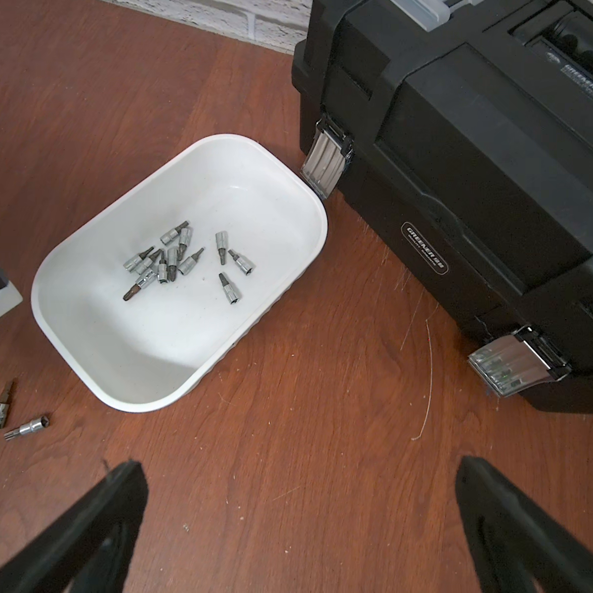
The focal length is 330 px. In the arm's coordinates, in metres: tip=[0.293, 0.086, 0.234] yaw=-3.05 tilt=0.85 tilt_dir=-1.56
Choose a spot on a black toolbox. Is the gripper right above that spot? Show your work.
Black toolbox: at (513, 179)
Where the gripper would land: (282, 449)
Gap right in the image ≈ 0.140 m
Gap up in the image ≈ 0.157 m
Image right, in the arm's axes = (cos(yaw), sin(yaw)) = (cos(-3.05), sin(-3.05)) = (-0.996, -0.091)
Image up, in the arm's axes = (-sin(yaw), cos(yaw)) = (0.091, -0.996)
Move = gap right · image right + gap up · image up = 0.140 · (-0.996, -0.091) + 0.157 · (0.091, -0.996) = (-0.125, -0.169) m
New position = tip + move = (0.293, 0.086) + (-0.125, -0.169) = (0.168, -0.083) m
Length of the move = √((-0.125)² + (-0.169)²) = 0.210 m
Lined up (within 0.02 m)? 0.210 ≥ 0.02, so no
